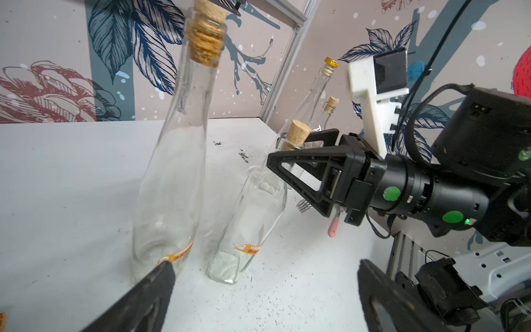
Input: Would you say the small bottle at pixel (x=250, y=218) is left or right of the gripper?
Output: left
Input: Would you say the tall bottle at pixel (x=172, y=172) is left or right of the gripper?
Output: left
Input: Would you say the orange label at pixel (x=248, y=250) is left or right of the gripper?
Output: left
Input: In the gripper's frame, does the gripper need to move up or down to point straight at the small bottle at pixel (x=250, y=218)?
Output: down
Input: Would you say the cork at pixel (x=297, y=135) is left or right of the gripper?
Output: right
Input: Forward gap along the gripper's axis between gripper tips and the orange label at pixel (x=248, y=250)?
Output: 11.4 centimetres
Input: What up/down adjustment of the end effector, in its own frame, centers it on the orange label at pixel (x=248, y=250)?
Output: down 12.7 centimetres
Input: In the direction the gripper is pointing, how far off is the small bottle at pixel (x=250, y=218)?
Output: 10.9 centimetres
